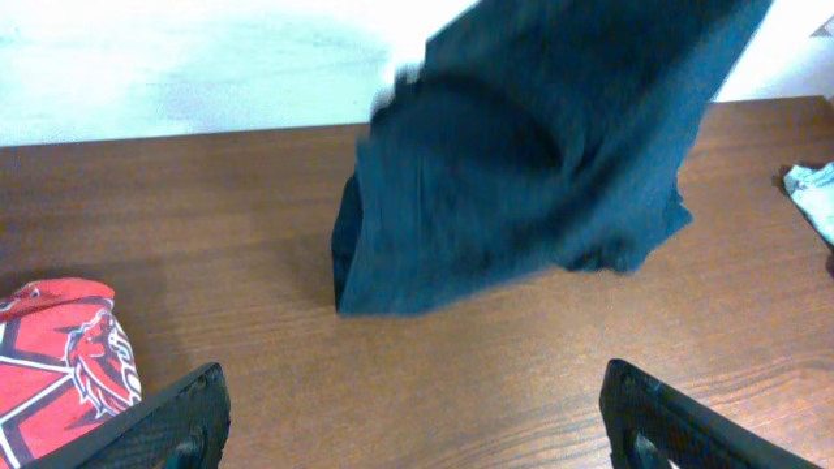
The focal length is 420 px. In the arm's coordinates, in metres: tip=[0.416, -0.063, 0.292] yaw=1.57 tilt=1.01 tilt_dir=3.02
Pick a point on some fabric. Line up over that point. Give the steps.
Fabric: at (71, 384)
Where the gripper would land: (348, 459)
Gap right in the picture ≈ -0.193 m
Gap up in the picture ≈ 0.037 m
Picture right, in the arm's axes = (cos(yaw), sin(yaw)) = (cos(1.57), sin(1.57)) = (0.001, 1.000)
Picture up, in the arm's axes = (-sin(yaw), cos(yaw)) = (-1.000, 0.001)
Move = gap right · picture right + gap up · picture up = -0.193 · (0.001, 1.000) + 0.037 · (-1.000, 0.001) = (-0.037, -0.193) m
Target = tip + move = (0.416, -0.063) + (-0.037, -0.193) = (0.379, -0.256) m
Distance to move = √((-0.037)² + (-0.193)²) = 0.197 m
Already lined up (within 0.02 m)? 0.197 ≥ 0.02, so no
